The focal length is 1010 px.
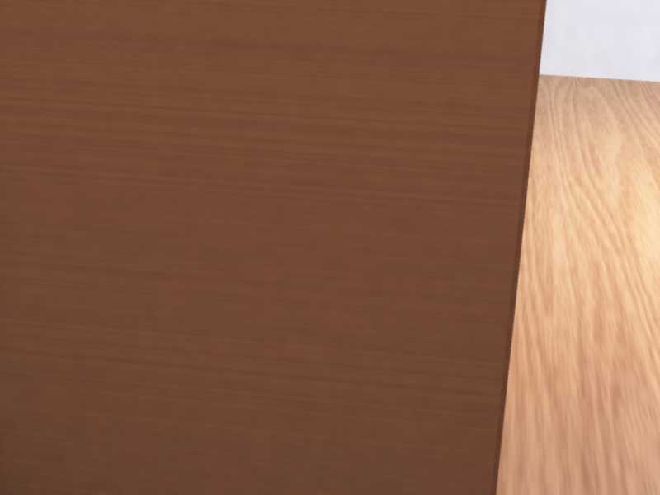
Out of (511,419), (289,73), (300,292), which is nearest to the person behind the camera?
(289,73)

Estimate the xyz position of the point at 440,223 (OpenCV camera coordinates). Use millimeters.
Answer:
(48, -10, 443)

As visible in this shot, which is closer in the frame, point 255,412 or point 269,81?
point 269,81

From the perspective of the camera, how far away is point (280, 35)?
42.6 centimetres

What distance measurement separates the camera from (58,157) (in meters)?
0.458

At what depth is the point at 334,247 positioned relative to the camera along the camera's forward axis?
45.4cm

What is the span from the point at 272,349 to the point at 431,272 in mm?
85

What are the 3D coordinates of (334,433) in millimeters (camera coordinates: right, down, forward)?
(2, 89, 485)

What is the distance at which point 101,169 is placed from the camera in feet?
1.498

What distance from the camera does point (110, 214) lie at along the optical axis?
0.463 m

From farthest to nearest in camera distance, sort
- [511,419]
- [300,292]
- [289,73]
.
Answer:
[511,419], [300,292], [289,73]

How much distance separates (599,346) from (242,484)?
0.375 metres

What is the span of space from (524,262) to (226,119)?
561 millimetres

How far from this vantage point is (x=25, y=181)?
0.464m

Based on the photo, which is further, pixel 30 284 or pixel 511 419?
pixel 511 419

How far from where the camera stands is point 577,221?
107.4 cm

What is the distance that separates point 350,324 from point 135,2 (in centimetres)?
17.1

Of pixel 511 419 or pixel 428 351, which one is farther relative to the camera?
pixel 511 419

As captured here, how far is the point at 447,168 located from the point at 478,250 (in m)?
0.040

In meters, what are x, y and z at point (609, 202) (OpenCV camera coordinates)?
(0.317, -0.051, 1.144)

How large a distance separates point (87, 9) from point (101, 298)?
0.440 ft

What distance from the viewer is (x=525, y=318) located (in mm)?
826

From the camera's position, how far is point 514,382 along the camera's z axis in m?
0.717
